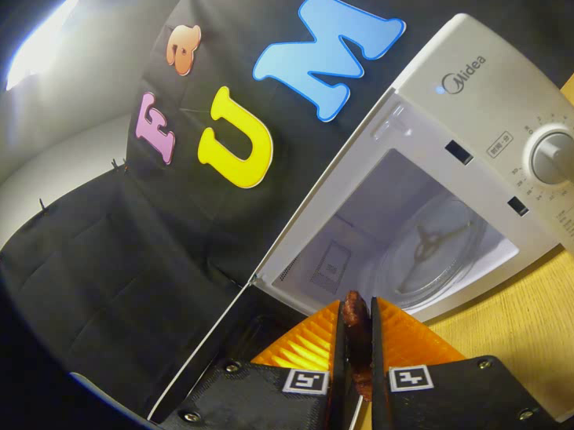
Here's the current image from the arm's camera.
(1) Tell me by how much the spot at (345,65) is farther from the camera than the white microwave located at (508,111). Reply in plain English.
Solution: Depth-wise, the spot at (345,65) exceeds the white microwave located at (508,111) by 40.5 centimetres.
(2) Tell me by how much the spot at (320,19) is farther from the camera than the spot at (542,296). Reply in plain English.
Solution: Depth-wise, the spot at (320,19) exceeds the spot at (542,296) by 32.3 centimetres.
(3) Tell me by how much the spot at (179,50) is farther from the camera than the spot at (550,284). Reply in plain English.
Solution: Depth-wise, the spot at (179,50) exceeds the spot at (550,284) by 60.8 centimetres.
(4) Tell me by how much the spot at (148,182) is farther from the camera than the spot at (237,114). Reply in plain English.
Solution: Depth-wise, the spot at (148,182) exceeds the spot at (237,114) by 45.7 centimetres.
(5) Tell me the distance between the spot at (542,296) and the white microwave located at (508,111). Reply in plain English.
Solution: distance from the spot at (542,296) to the white microwave located at (508,111) is roughly 20.4 centimetres
